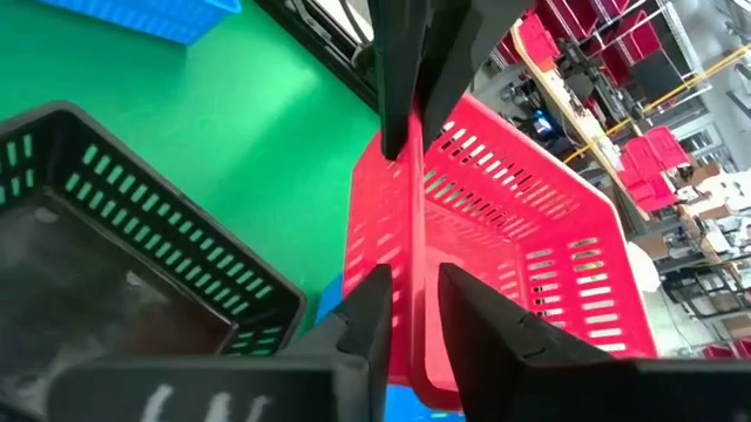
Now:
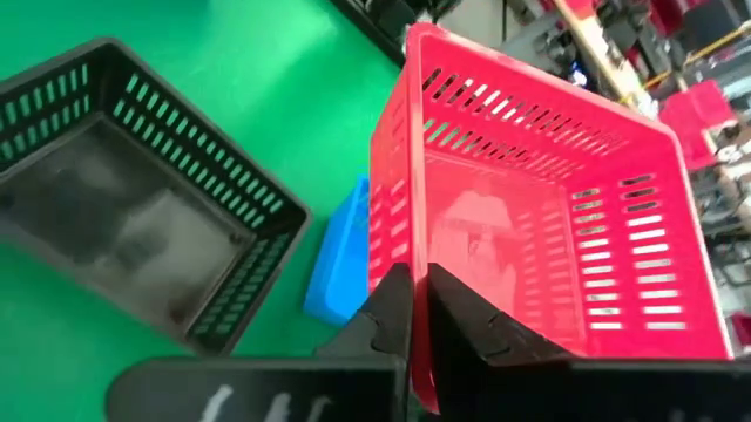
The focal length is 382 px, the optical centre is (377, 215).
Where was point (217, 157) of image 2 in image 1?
[193, 238]
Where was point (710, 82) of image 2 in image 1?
[663, 128]
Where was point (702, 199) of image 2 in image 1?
[666, 236]
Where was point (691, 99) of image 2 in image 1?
[648, 142]
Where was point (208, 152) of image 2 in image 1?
[182, 232]
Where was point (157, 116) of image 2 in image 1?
[121, 191]
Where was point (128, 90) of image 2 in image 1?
[85, 162]
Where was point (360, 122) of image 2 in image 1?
[350, 181]
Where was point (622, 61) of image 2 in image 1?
[583, 108]
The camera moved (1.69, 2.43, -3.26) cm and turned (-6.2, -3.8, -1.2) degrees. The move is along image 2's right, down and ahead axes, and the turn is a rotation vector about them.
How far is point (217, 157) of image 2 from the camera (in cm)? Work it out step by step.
Same point in image 1: (193, 238)
Lens distortion: small
Without the rotation = (193, 238) rotated by (6.2, 3.8, 1.2) degrees = (223, 193)
Parallax in y = 193 - 157 = 36 px
Pixels from centre = 193 - 215 = -22 px
Depth = (focal length · move down - pixels from centre · move ahead) / parallax = (382 · 2.43 - (-22) · (-3.26)) / 36 = (928.26 - 71.72) / 36 = 856.54 / 36 = 23.8 cm
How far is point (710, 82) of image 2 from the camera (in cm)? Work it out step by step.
Same point in image 1: (663, 128)
Lens distortion: small
Without the rotation = (663, 128) rotated by (6.2, 3.8, 1.2) degrees = (717, 84)
Parallax in x = 717 - 710 = 7 px, too small to triangulate
Estimated depth ≈ 220.7 cm
